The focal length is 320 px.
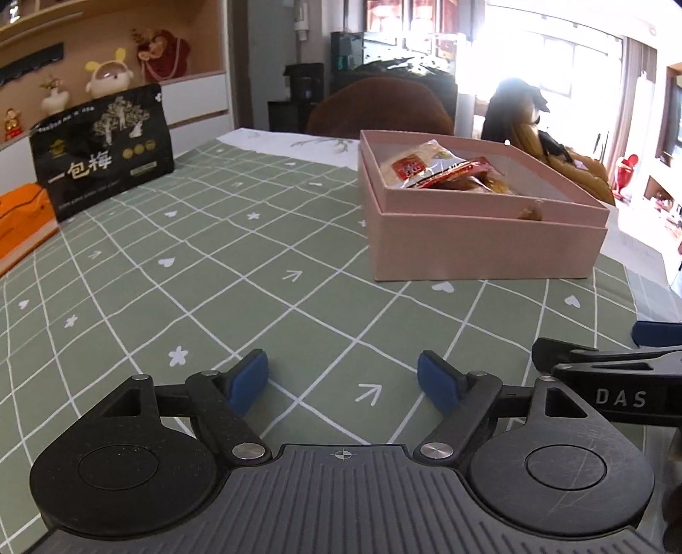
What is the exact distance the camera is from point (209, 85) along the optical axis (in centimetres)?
109.0

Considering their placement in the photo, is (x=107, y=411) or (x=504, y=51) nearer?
(x=107, y=411)

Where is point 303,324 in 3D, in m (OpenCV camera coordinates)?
(-0.022, 0.025, 0.185)

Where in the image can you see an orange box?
(21,217)

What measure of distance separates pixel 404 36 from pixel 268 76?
121.4cm

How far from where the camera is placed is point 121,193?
0.388 m

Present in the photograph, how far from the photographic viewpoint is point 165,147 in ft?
1.382

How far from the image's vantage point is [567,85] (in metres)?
2.747

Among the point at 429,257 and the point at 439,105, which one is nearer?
the point at 429,257

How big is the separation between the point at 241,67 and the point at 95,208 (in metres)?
2.914

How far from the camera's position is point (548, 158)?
1413 millimetres

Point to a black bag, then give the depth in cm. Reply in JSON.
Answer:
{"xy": [102, 151], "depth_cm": 34.8}

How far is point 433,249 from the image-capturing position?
202 mm

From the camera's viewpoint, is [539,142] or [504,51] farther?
[504,51]

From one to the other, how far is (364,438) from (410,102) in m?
0.981

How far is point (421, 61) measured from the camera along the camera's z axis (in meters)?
1.689

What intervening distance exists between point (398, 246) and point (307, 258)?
74 mm

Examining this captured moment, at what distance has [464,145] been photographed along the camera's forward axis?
1.095 ft

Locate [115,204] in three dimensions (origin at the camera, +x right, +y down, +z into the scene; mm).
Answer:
(-316, -109, 354)
